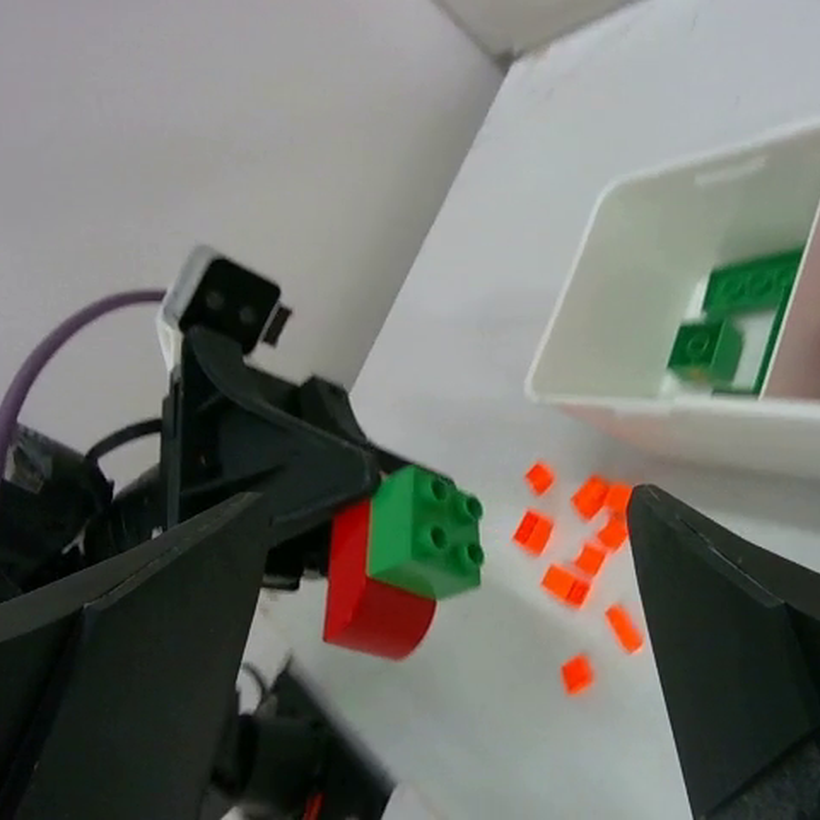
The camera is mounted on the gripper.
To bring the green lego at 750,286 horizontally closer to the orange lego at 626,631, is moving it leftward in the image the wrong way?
no

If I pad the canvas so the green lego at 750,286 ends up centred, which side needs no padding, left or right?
left

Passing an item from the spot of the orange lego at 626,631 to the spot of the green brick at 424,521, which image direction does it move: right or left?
left

